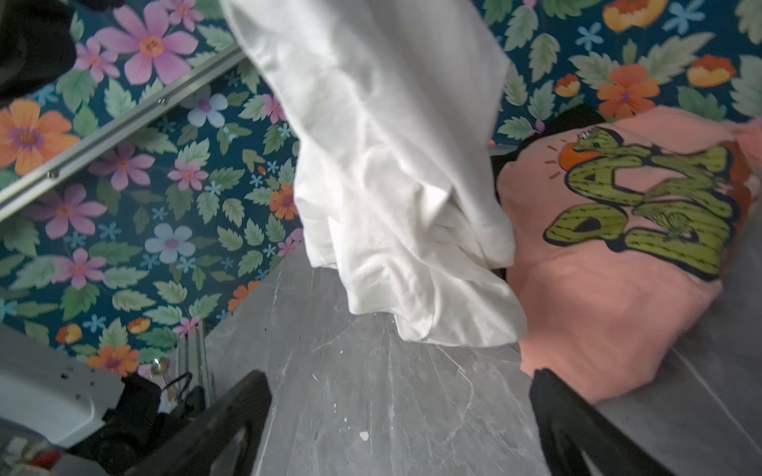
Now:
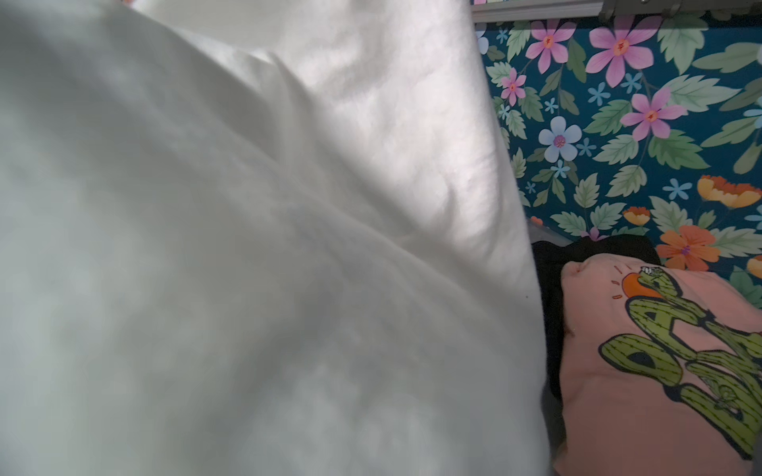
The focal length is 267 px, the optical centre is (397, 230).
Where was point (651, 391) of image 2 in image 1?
[596, 252]
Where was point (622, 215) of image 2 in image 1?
[555, 94]
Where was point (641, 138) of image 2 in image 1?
[534, 3]
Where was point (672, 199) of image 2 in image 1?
[589, 50]
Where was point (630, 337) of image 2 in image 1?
[574, 210]
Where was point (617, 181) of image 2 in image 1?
[534, 60]
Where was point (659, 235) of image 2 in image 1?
[596, 95]
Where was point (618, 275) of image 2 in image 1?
[553, 154]
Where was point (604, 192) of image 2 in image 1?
[529, 79]
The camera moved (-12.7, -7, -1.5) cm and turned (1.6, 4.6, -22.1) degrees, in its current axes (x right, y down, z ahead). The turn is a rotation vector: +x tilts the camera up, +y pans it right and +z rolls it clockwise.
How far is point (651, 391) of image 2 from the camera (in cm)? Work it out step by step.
Same point in image 1: (596, 252)
Lens distortion: small, but non-square pixels can throw off triangulation
Estimated depth ≈ 29.0 cm
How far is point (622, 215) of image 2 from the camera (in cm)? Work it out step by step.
Same point in image 1: (555, 94)
Lens distortion: small, but non-square pixels can throw off triangulation
Estimated depth ≈ 49.6 cm
